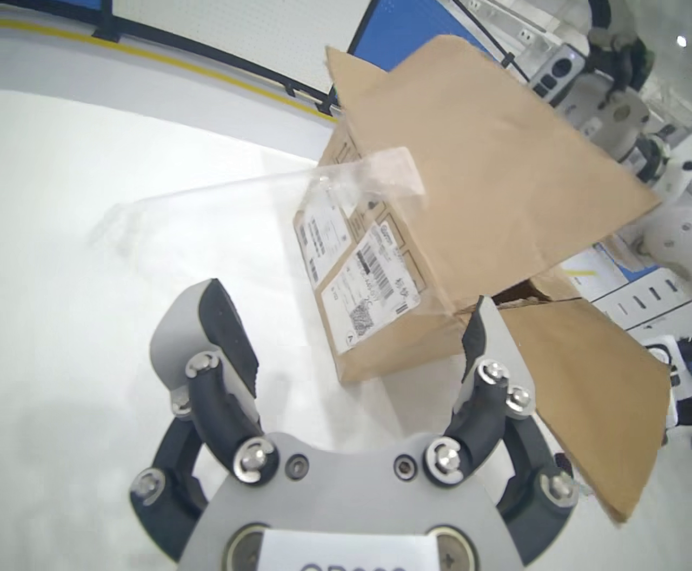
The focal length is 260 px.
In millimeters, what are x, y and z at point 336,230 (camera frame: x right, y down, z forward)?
(-18, -57, 268)

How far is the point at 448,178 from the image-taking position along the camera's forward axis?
19.9 cm

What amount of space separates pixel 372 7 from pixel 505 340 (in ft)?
8.256

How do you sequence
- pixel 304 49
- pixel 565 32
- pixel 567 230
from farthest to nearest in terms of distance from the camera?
pixel 565 32
pixel 304 49
pixel 567 230

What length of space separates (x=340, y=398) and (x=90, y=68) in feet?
6.414

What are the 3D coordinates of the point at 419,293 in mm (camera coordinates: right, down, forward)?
(46, 6, 183)

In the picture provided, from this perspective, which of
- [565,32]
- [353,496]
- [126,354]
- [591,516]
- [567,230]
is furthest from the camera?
[565,32]

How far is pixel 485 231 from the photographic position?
175 mm

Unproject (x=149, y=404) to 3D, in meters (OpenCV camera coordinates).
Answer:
(-0.155, 0.090, 0.188)

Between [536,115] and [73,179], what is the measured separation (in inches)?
16.87

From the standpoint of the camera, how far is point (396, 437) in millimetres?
271

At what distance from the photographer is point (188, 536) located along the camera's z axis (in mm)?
56

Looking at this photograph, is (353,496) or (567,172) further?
(567,172)

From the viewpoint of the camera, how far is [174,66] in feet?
4.828

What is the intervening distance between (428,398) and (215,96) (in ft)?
6.598

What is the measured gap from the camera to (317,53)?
1.838 metres

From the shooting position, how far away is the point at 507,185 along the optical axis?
178 mm

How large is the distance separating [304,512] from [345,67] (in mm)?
392

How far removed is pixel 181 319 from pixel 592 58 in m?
0.293

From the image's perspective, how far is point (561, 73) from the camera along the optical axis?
0.729 feet

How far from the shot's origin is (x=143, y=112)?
1.167 metres

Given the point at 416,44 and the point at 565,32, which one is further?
the point at 565,32

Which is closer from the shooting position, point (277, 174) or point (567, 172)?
point (567, 172)
